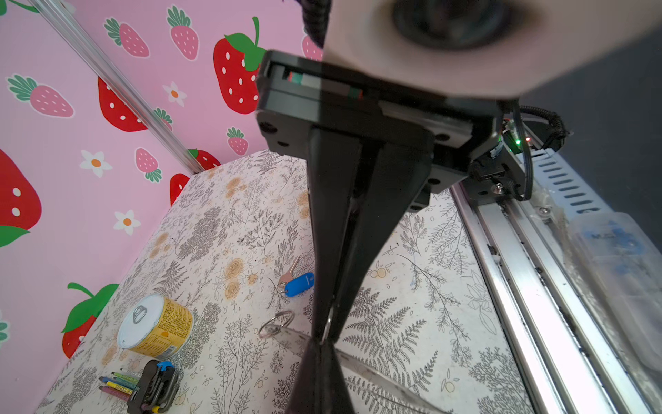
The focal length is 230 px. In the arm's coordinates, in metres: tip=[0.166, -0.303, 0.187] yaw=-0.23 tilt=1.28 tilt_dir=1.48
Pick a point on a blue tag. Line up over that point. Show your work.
Blue tag: at (302, 283)
Spot straight below the gripper: (401, 411)
Gap right in the picture ≈ -0.104 m
Gap up in the picture ≈ 0.142 m
Picture right, in the arm's axes = (cos(yaw), sin(yaw)) = (cos(-0.23), sin(-0.23)) = (0.974, -0.228)
Picture up, in the arm's axes = (-sin(yaw), cos(yaw)) = (0.228, 0.974)
Move = gap right × picture right + gap up × picture up = -0.104 × (0.974, -0.228) + 0.142 × (0.228, 0.974) = (-0.069, 0.162) m
Goal = tip + move = (0.166, -0.303) + (-0.069, 0.162) = (0.097, -0.141) m
Length of the move = √((-0.069)² + 0.162²) = 0.176 m
Lined up before moving (within 0.02 m)? 0.176 ≥ 0.02, so no
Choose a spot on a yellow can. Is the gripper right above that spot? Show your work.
Yellow can: at (157, 326)
Spot straight below the gripper: (401, 411)
Gap right in the picture ≈ -0.297 m
Gap up in the picture ≈ 0.099 m
Picture right, in the arm's axes = (cos(yaw), sin(yaw)) = (cos(-0.23), sin(-0.23)) = (0.974, -0.228)
Picture up, in the arm's axes = (-sin(yaw), cos(yaw)) = (0.228, 0.974)
Move = gap right × picture right + gap up × picture up = -0.297 × (0.974, -0.228) + 0.099 × (0.228, 0.974) = (-0.267, 0.164) m
Goal = tip + move = (0.166, -0.303) + (-0.267, 0.164) = (-0.101, -0.139) m
Length of the move = √((-0.267)² + 0.164²) = 0.313 m
Lined up (within 0.02 m)? 0.313 ≥ 0.02, so no
